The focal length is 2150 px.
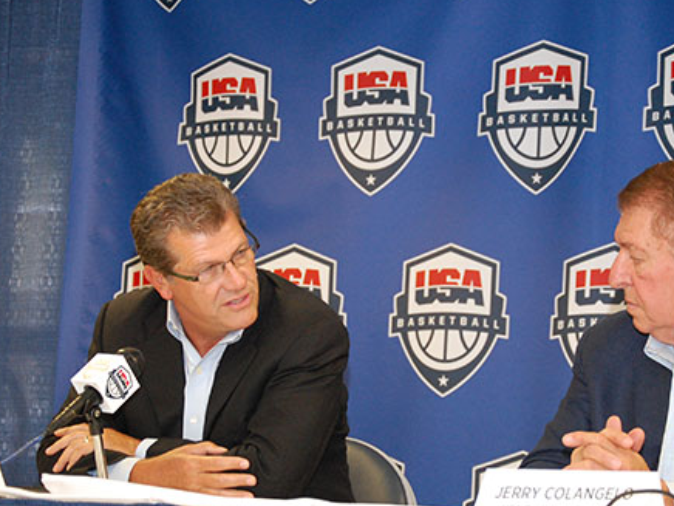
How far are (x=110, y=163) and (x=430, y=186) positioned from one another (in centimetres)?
153

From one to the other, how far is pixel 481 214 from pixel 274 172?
3.38 ft

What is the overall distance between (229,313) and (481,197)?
5.49ft

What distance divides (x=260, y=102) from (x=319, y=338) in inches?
91.0

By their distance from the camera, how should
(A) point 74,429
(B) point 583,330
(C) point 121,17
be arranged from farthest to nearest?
(C) point 121,17 > (B) point 583,330 > (A) point 74,429

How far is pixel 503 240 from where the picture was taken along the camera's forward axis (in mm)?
7665

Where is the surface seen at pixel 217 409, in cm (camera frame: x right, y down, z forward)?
(-35, 46, 633)

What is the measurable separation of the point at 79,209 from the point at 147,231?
2374 millimetres

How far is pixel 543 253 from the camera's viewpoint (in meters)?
7.55

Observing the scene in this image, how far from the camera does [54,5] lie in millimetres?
9241

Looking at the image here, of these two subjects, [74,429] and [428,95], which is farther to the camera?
[428,95]

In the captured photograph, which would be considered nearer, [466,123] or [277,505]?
[277,505]

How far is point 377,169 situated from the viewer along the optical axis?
810 centimetres

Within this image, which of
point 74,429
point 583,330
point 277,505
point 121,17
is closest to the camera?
point 277,505

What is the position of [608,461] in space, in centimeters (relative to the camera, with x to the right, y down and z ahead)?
(61, 47, 482)

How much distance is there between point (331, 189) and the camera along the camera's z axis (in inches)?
324

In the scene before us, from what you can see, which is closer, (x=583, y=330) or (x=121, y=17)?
(x=583, y=330)

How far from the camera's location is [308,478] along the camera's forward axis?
602 cm

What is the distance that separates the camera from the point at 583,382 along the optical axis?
6.04m

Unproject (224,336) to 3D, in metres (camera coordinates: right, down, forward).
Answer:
(-0.34, 0.25, 6.52)

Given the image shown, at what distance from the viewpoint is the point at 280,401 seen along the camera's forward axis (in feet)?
20.0

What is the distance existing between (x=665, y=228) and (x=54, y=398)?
379 cm

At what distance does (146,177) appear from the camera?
867cm
